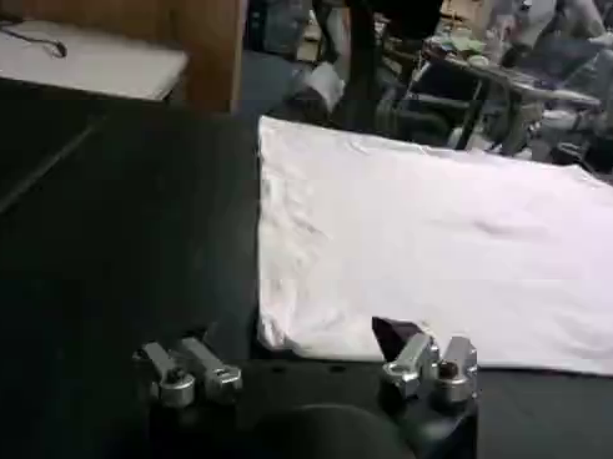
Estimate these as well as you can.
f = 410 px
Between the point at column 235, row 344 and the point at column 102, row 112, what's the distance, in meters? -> 0.437 m
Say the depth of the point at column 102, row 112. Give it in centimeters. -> 54.9 cm
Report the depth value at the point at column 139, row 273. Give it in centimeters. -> 30.3 cm
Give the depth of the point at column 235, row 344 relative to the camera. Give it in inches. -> 10.5 in
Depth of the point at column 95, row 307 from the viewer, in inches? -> 10.4 in
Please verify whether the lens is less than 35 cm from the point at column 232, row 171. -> no
